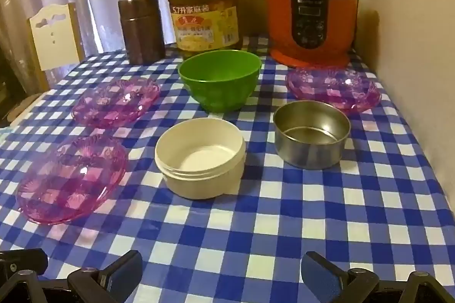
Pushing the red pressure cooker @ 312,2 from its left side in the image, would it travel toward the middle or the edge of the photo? the edge
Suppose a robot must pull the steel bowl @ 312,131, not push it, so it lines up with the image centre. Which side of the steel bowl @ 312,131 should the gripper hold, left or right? left
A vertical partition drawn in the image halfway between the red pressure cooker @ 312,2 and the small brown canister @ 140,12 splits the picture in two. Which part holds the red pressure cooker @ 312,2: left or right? right
